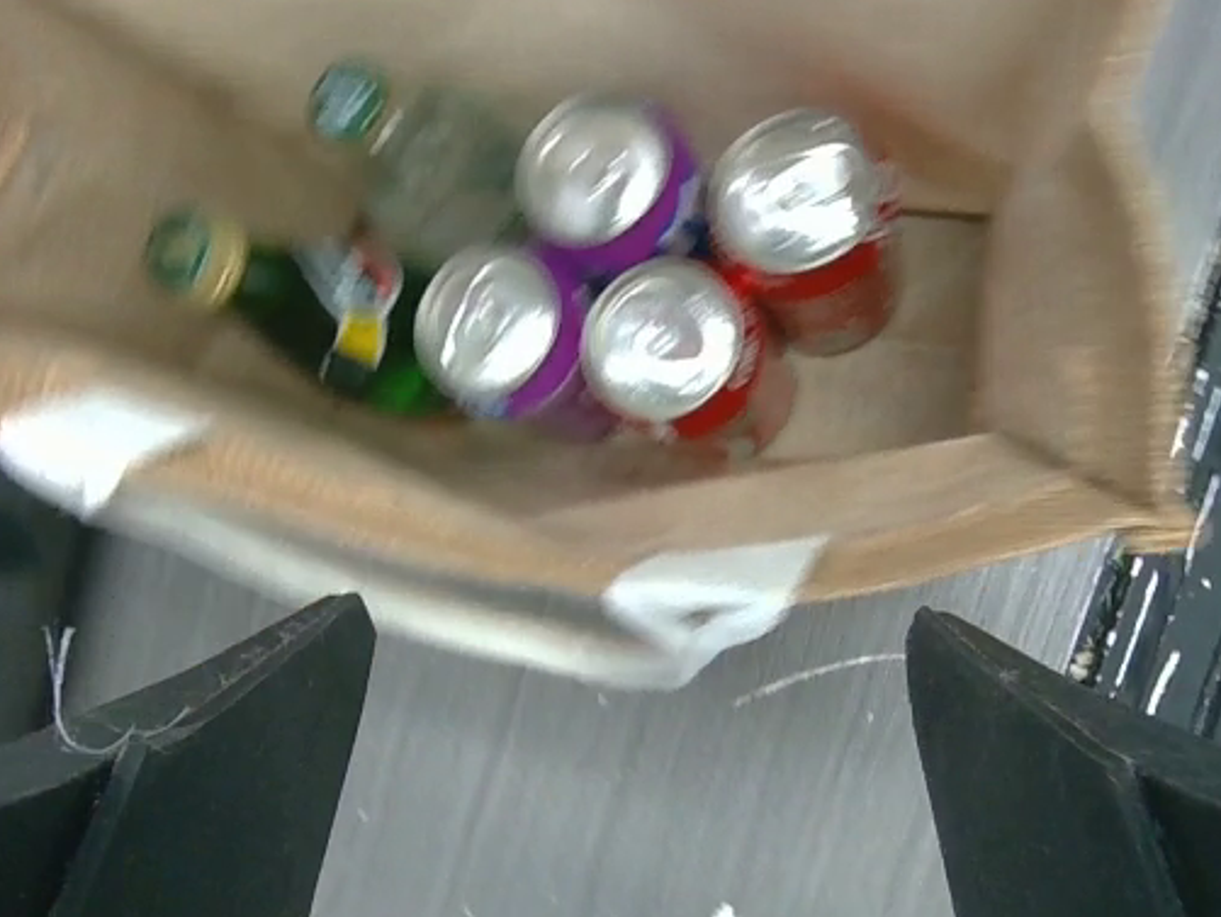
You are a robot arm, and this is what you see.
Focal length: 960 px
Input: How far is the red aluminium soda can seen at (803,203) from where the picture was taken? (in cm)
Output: 31.1 cm.
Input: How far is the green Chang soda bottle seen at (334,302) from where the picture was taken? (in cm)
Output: 34.4 cm.
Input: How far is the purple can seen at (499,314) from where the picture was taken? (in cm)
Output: 34.3 cm.
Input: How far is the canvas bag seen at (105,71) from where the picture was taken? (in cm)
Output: 29.0 cm.
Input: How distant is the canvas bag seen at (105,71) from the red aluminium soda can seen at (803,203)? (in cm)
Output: Roughly 22.1 cm in a straight line.
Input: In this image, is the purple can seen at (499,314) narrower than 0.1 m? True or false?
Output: True
